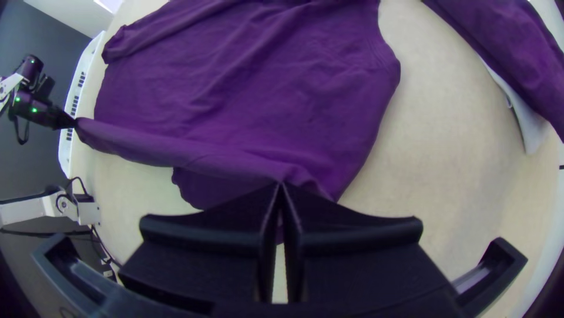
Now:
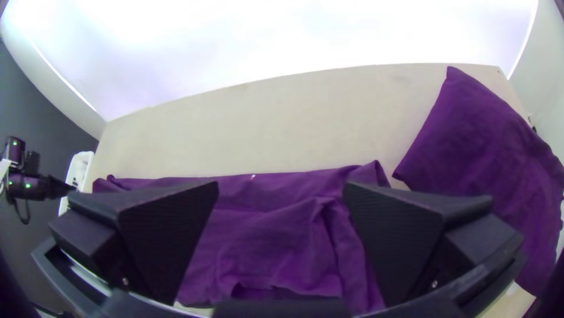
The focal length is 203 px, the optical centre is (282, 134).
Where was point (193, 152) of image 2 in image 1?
out of view
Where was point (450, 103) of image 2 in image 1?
out of view
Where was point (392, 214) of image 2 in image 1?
on the gripper
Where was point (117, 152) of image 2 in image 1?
[132, 12]
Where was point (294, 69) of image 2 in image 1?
out of view
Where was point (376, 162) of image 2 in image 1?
out of view
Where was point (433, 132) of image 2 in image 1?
out of view
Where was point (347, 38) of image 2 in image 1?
out of view
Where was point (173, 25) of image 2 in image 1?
out of view
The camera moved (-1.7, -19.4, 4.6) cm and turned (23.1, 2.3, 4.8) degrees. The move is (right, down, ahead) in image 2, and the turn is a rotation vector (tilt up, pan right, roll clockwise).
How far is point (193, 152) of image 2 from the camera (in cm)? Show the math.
Same point in image 1: out of view, so can't triangulate
Depth by eye ≈ 33.8 cm
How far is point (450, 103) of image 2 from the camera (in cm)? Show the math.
Same point in image 1: out of view, so can't triangulate
Depth by eye ≈ 18.1 cm
